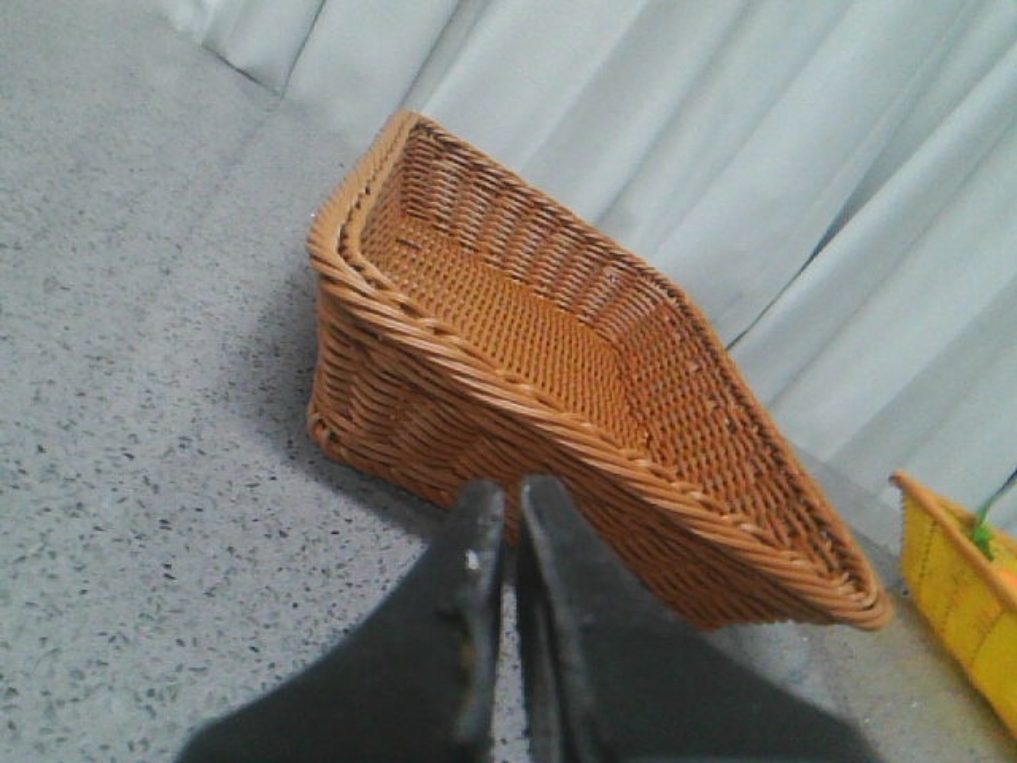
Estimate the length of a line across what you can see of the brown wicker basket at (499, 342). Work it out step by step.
True span ≈ 22.8 cm
Opposite edges: (308, 240), (886, 620)
Span in the image = √((886 - 308)² + (620 - 240)²) = 692 px
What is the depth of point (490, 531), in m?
0.093
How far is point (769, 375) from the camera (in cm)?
71.4
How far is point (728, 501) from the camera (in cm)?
36.4
